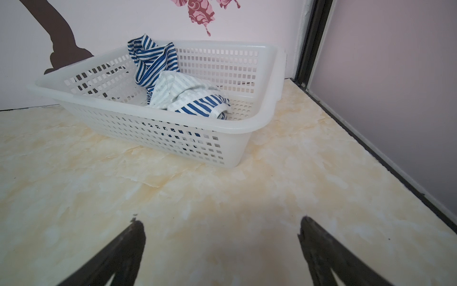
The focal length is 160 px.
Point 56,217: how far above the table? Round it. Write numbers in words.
Zero inches
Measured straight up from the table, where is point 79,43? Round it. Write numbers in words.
Four inches
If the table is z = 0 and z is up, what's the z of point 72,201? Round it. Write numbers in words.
Zero inches
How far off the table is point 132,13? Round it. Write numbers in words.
Six inches
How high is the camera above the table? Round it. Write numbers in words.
Seven inches
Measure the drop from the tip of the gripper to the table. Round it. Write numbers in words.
Three inches
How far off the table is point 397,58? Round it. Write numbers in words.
Four inches
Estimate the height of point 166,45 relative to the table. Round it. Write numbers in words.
Four inches
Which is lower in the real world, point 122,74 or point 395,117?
Point 395,117
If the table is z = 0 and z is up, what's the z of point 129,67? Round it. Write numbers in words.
Three inches
